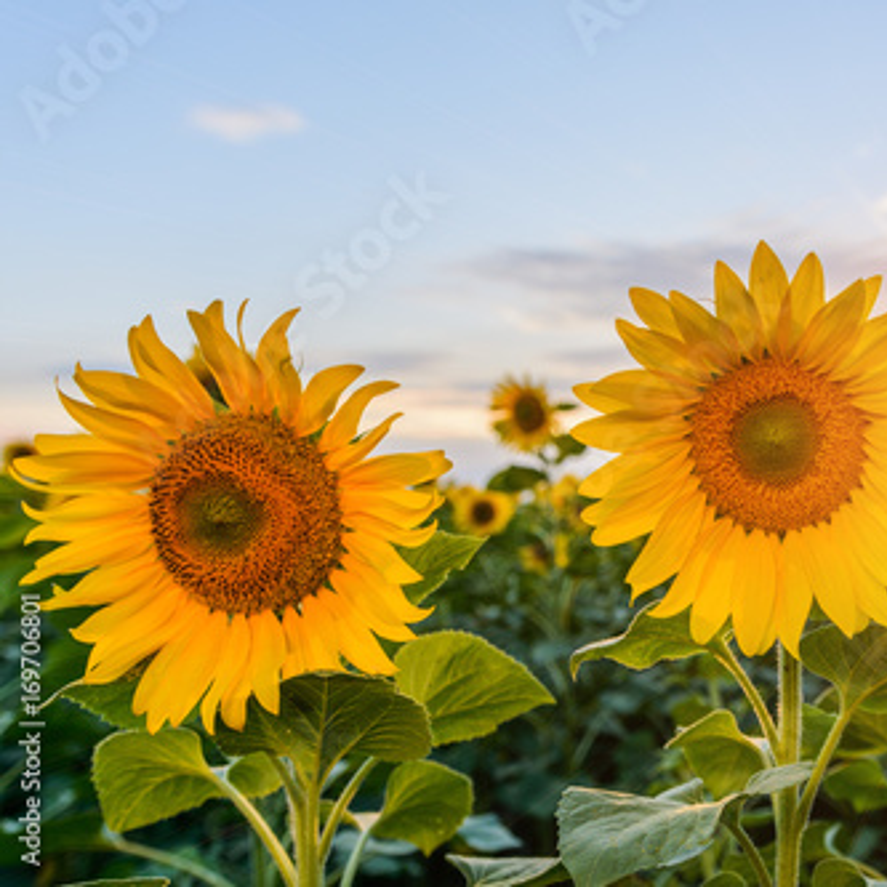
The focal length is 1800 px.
Before the grasp: does the sunflower center disc at <246, 515> fit within a 5 cm grip aperture? Format: JSON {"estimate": false}
Width of the sunflower at <227, 526> please. Measure in centimeters. Roughly is fine. Format: JSON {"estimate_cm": 21}
